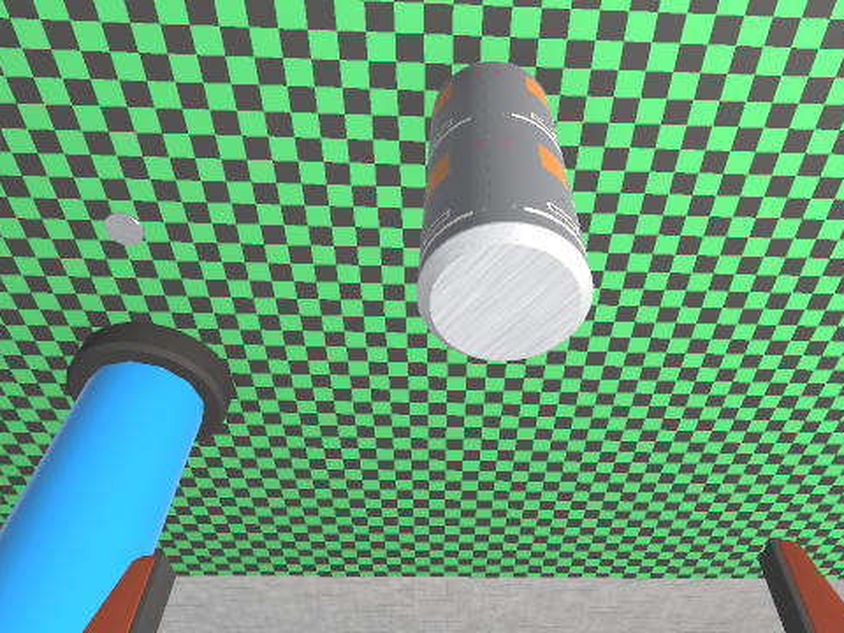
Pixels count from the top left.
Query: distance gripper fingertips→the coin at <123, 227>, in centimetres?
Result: 29.0 centimetres
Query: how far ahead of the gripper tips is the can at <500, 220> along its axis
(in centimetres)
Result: 9.5 centimetres
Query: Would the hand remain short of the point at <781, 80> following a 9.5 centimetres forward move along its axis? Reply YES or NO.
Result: YES
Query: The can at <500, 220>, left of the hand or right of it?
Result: Right
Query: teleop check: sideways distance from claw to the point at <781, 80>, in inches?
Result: 5.5 inches to the right
